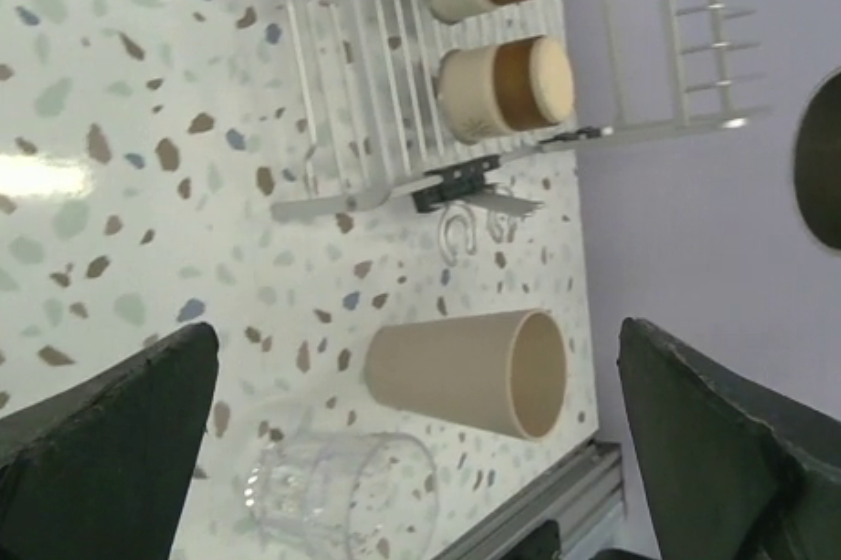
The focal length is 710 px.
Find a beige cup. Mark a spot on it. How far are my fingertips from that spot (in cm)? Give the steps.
Where the fingertips would meet: pixel (419, 329), depth: about 14.8 cm
Beige cup: pixel (477, 371), depth: about 45.8 cm
Ahead = object depth - fingertip depth = 45.8 - 14.8 = 31.0 cm
Right of the fingertips: about 2.0 cm
Down from the fingertips: about 7.8 cm
Total distance = sqrt(ahead^2 + right^2 + down^2) = sqrt(31.0^2 + 2.0^2 + 7.8^2) = 32.0 cm
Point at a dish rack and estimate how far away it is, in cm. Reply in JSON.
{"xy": [376, 143], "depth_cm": 40.6}
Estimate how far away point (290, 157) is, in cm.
47.6
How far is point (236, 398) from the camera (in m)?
0.425
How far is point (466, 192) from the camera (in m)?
0.544
